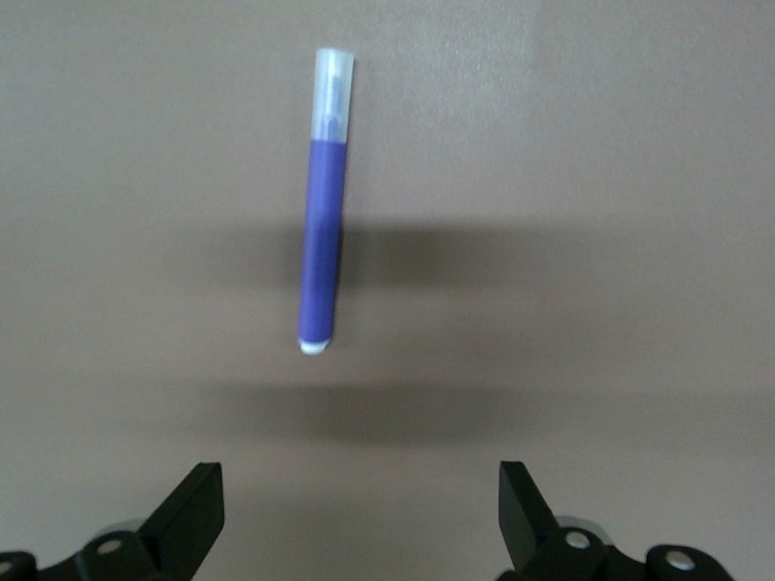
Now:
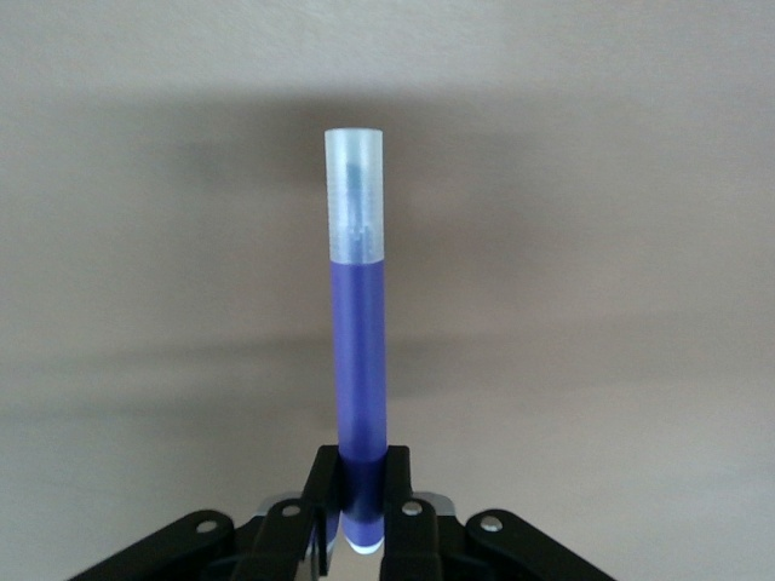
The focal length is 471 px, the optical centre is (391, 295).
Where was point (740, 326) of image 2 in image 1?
out of view
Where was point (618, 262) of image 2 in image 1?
[655, 234]
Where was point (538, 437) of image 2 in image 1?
[577, 427]
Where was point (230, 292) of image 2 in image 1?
[290, 241]
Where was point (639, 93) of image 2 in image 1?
[667, 70]
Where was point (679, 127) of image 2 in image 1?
[709, 102]
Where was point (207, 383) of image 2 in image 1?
[259, 331]
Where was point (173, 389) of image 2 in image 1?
[229, 334]
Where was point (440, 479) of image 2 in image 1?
[473, 466]
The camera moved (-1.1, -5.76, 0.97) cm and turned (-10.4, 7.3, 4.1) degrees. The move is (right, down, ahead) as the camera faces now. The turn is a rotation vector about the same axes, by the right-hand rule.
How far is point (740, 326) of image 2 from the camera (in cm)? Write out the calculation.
Same point in image 1: out of view, so can't triangulate
Estimated depth ~ 22.0 cm
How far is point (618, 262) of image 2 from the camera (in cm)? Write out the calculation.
Same point in image 1: (655, 234)
Lens distortion: small
Without the rotation = (655, 234) rotated by (10.4, -7.3, -4.1) degrees = (582, 134)
Shift in y = 134 - 262 = -128 px
Pixels from centre = 134 - 295 = -161 px
Depth = (focal length * move down - pixels from centre * move ahead) / shift = (471 * (-5.76) - (-161) * 0.97) / (-128) = (-2712.96 - (-156.17)) / (-128) = -2556.79 / (-128) = 20.0 cm
